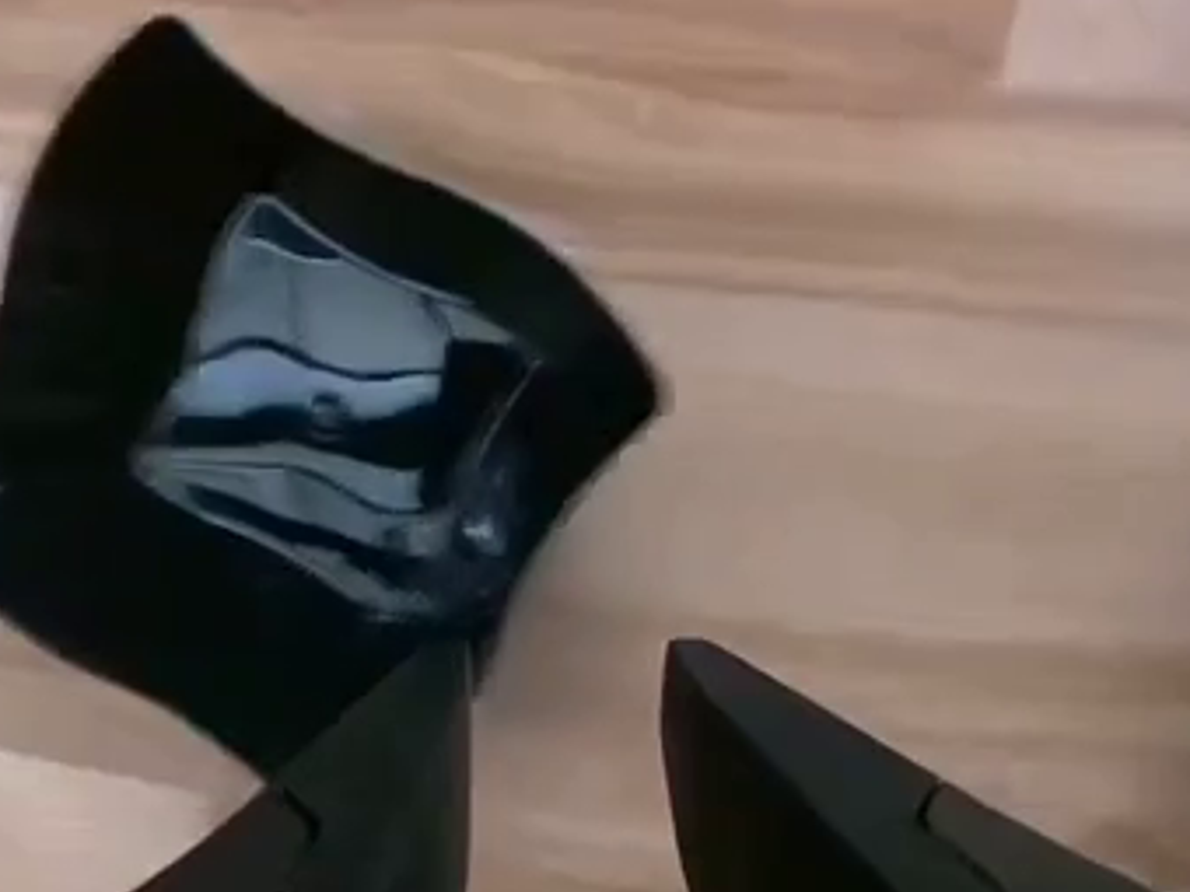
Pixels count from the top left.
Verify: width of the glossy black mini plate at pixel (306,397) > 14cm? no
